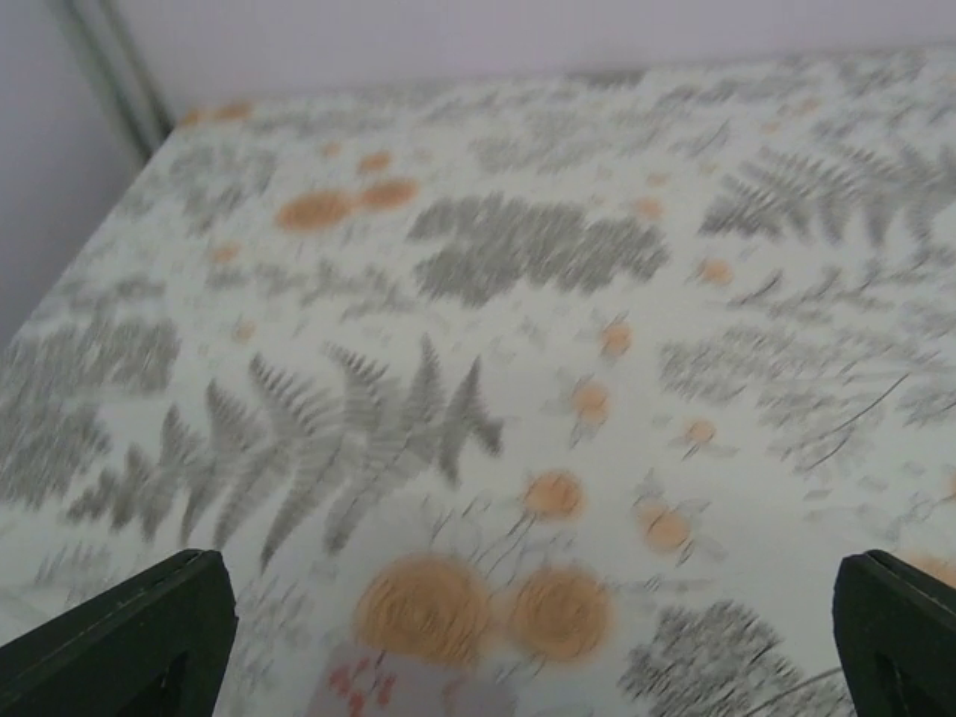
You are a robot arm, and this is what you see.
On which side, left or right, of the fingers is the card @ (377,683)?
Left for the card @ (377,683).
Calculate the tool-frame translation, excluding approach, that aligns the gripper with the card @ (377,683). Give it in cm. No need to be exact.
It's 4 cm left and 9 cm down in the gripper's frame.
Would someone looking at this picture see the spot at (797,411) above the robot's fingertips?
Yes.
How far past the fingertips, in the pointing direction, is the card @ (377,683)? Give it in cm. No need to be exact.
I'd say 5 cm.
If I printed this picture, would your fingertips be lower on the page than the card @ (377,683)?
No.
